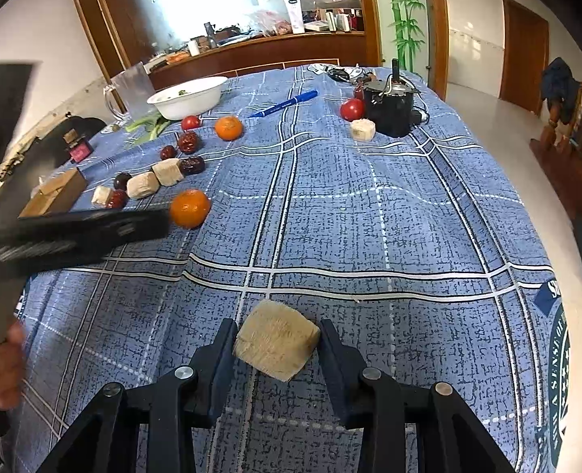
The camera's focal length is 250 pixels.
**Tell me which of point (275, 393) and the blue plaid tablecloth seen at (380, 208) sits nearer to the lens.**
Point (275, 393)

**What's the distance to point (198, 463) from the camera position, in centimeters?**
7.9 cm

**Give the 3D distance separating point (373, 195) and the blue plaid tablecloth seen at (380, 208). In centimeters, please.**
1.3 cm

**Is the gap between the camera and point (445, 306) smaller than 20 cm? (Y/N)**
Y

